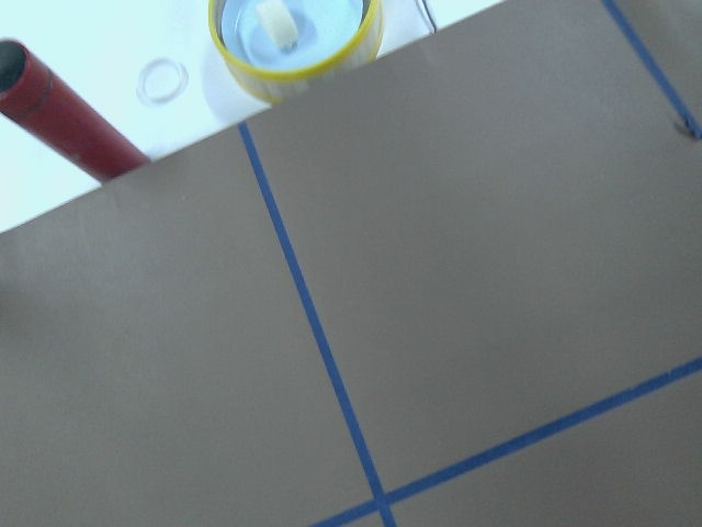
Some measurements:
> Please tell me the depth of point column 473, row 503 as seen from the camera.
about 0.422 m
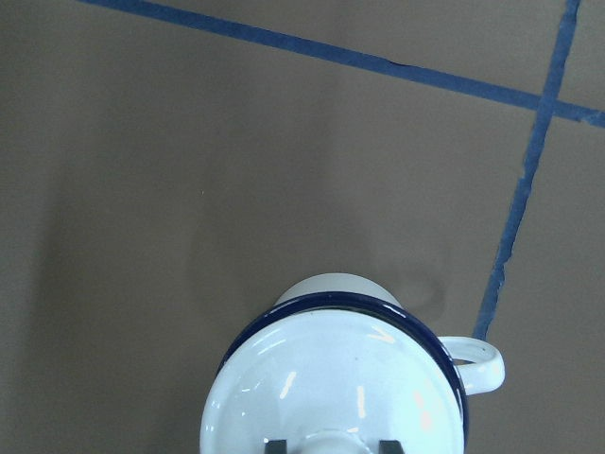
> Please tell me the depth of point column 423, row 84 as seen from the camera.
about 0.277 m
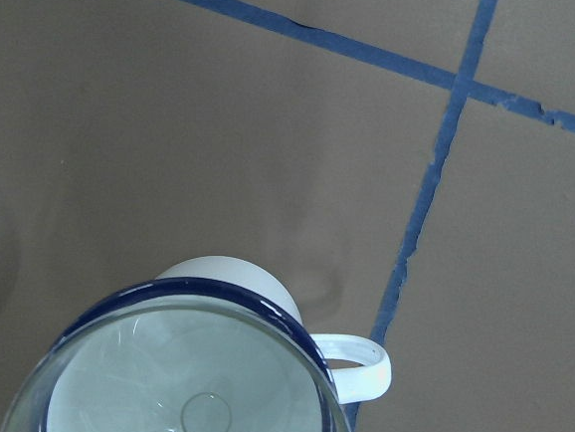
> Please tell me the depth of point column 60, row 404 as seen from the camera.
about 0.168 m
